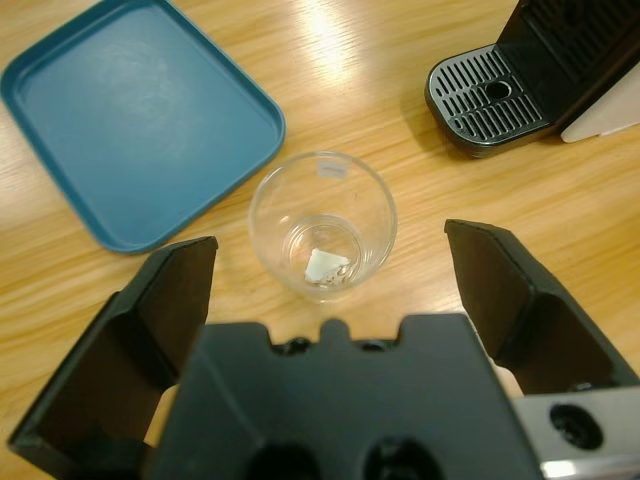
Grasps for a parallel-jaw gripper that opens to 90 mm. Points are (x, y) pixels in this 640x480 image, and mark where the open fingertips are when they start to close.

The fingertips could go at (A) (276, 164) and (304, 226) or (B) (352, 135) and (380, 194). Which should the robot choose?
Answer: A

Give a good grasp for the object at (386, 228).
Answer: [[245, 240], [399, 237]]

